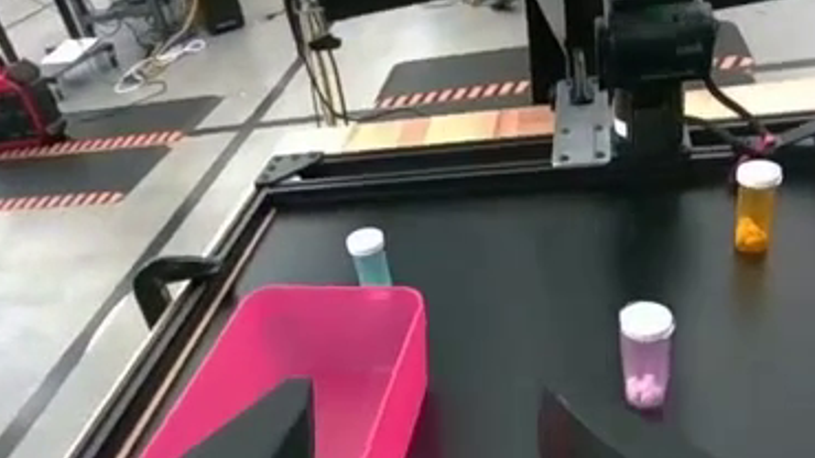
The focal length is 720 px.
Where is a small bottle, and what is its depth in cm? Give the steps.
Pixel: (758, 175)
Opposite edges: (756, 254), (759, 160)
Span in pixels = sqrt((759 - 756)^2 + (254 - 160)^2) = 94 px
Real span: about 6.7 cm
Depth = focal length * real span / span in pixels = 720 * 6.7 / 94 = 51.3 cm
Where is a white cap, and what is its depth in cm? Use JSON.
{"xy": [646, 318], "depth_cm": 38.6}
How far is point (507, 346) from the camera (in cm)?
48.9
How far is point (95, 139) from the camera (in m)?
3.357
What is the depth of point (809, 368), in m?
0.416
